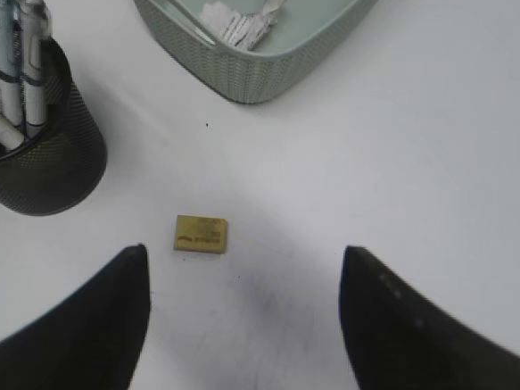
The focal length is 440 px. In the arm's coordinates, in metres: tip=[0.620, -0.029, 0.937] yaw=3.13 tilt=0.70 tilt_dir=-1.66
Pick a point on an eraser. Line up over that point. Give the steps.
Eraser: at (201, 234)
Where the gripper would land: (222, 299)
Error right in the picture ≈ -0.015 m
Error up in the picture ≈ 0.040 m
Picture right, in the arm's axes = (cos(yaw), sin(yaw)) = (cos(3.13), sin(3.13)) = (-1.000, 0.012)
Picture up, in the arm's axes = (-sin(yaw), cos(yaw)) = (-0.012, -1.000)
Move = error right × picture right + error up × picture up = -0.015 × (-1.000, 0.012) + 0.040 × (-0.012, -1.000) = (0.015, -0.040) m
Target = tip + move = (0.620, -0.029) + (0.015, -0.040) = (0.635, -0.069) m
Length of the move = √(0.015² + (-0.040)²) = 0.043 m
Lined up before the move (within 0.02 m)? 0.043 ≥ 0.02, so no
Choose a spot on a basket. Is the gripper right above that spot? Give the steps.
Basket: at (252, 69)
Where the gripper would land: (222, 299)
Error right in the picture ≈ 0.013 m
Error up in the picture ≈ 0.127 m
Picture right, in the arm's axes = (cos(yaw), sin(yaw)) = (cos(3.13), sin(3.13)) = (-1.000, 0.012)
Picture up, in the arm's axes = (-sin(yaw), cos(yaw)) = (-0.012, -1.000)
Move = error right × picture right + error up × picture up = 0.013 × (-1.000, 0.012) + 0.127 × (-0.012, -1.000) = (-0.015, -0.127) m
Target = tip + move = (0.620, -0.029) + (-0.015, -0.127) = (0.605, -0.156) m
Length of the move = √((-0.015)² + (-0.127)²) = 0.128 m
Lined up (within 0.02 m)? 0.128 ≥ 0.02, so no
